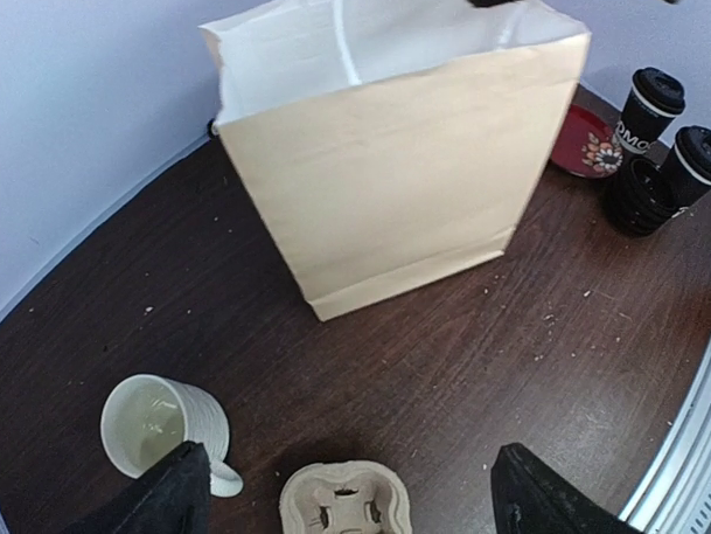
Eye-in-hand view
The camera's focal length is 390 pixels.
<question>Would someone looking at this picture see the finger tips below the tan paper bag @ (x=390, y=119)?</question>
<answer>Yes.</answer>
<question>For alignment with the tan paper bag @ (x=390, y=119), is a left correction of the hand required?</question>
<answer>no</answer>
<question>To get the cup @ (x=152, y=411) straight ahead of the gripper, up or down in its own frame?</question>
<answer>In the end effector's frame, the vertical direction toward the cup @ (x=152, y=411) is down.</answer>
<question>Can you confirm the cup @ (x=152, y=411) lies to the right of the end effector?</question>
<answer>no</answer>
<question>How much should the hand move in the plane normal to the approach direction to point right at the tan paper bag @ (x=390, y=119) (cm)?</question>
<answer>It's 1.8 centimeters right and 7.7 centimeters up in the gripper's frame.</answer>
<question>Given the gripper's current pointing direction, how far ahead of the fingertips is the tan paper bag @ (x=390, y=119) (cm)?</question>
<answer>Looks like 12.8 centimeters.</answer>
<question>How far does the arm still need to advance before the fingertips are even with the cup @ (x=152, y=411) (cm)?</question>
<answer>17.8 centimeters forward.</answer>
